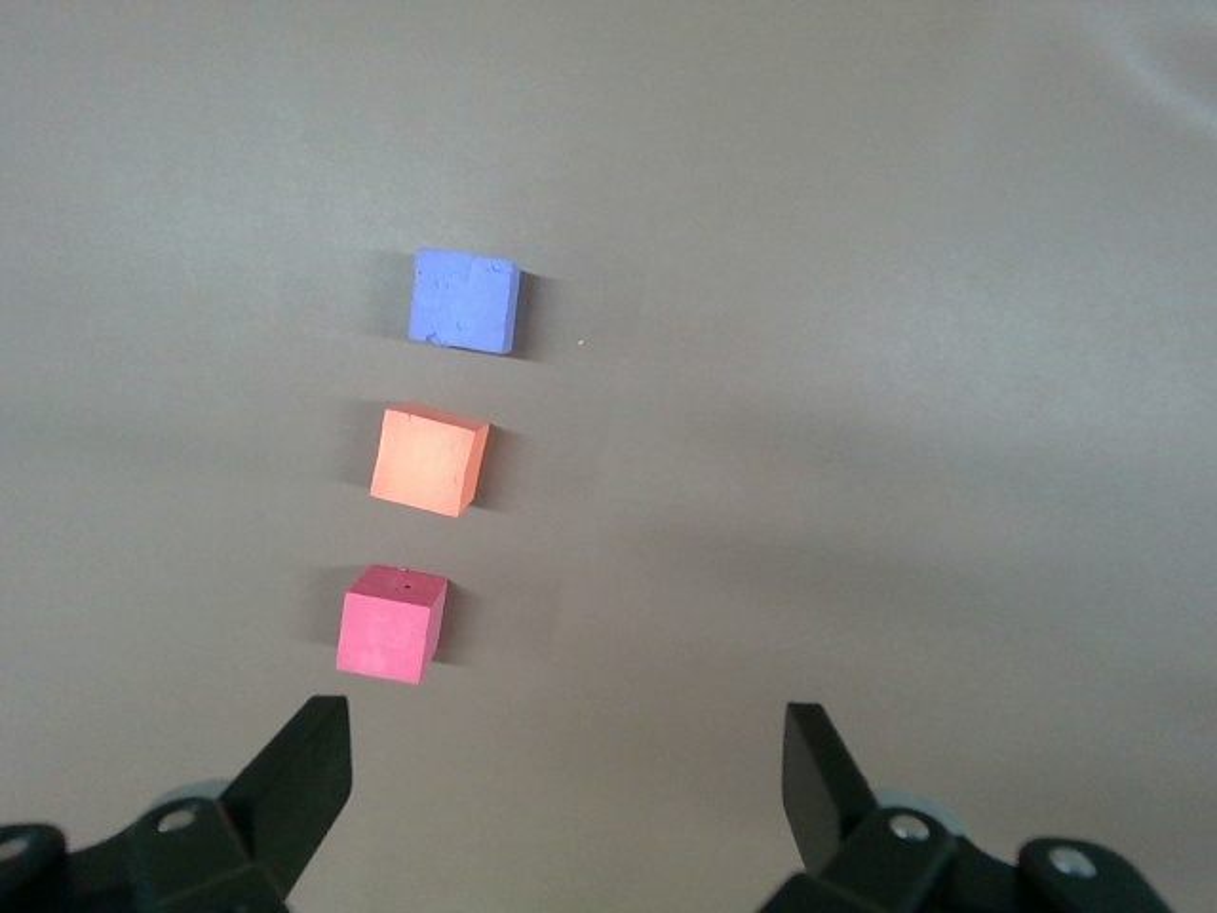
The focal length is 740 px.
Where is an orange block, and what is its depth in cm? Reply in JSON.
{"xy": [428, 461], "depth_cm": 49.4}
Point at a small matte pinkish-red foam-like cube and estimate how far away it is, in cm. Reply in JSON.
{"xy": [394, 603], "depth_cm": 51.0}
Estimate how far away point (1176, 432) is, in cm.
56.2
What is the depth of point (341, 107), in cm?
50.3
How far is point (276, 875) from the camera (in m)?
0.126
